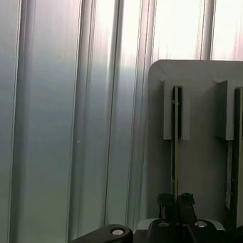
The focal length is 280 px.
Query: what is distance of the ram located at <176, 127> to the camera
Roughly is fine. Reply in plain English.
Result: The estimated depth of the ram located at <176, 127> from the camera is 16 cm.
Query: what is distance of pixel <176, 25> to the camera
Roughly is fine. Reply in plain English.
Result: The estimated depth of pixel <176, 25> from the camera is 18 cm.
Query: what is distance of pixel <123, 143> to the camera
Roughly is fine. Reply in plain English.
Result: The estimated depth of pixel <123, 143> from the camera is 19 cm.
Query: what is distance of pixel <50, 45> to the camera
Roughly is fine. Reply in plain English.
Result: The estimated depth of pixel <50, 45> from the camera is 19 cm.
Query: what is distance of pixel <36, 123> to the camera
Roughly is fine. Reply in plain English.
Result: The estimated depth of pixel <36, 123> from the camera is 20 cm.
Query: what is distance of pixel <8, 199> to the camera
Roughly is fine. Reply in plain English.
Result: The estimated depth of pixel <8, 199> from the camera is 20 cm.
